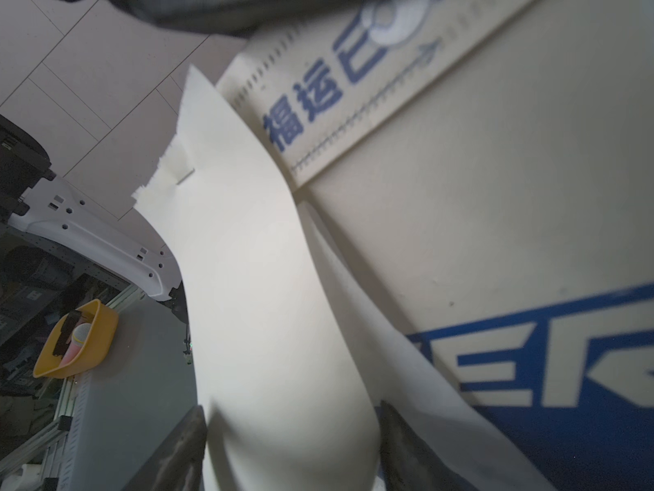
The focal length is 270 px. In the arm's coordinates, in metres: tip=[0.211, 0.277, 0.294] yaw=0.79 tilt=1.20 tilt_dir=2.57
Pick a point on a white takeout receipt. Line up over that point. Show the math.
White takeout receipt: pixel (249, 276)
Going straight down, the gripper lands at: (291, 417)
Error right in the picture ≈ 0.006 m, ignoring height (the point only appears left of the landing spot because of the viewpoint)
Error up in the picture ≈ 0.028 m
Picture right, in the arm's axes = (cos(yaw), sin(yaw)) = (cos(0.79), sin(0.79)) = (0.704, 0.710)
Picture up, in the arm's axes = (-sin(yaw), cos(yaw)) = (-0.710, 0.704)
Move = error right * picture right + error up * picture up = 0.006 * (0.704, 0.710) + 0.028 * (-0.710, 0.704) = (-0.016, 0.024) m
Target = tip + move = (0.211, 0.277) + (-0.016, 0.024) = (0.195, 0.301) m
Length of the move = sqrt((-0.016)^2 + 0.024^2) = 0.029 m
Lined up to begin with (within 0.02 m)? 0.029 >= 0.02, so no
